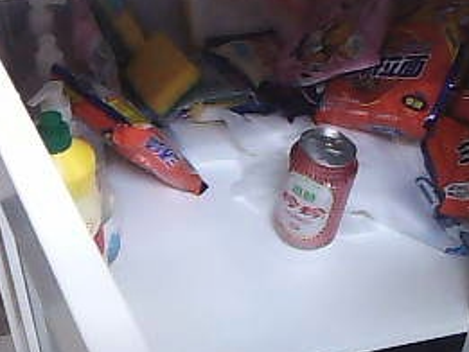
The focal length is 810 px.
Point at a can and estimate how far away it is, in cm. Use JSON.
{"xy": [324, 157], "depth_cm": 74.5}
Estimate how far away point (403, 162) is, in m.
0.862
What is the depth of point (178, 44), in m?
1.036
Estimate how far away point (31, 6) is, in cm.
90.4
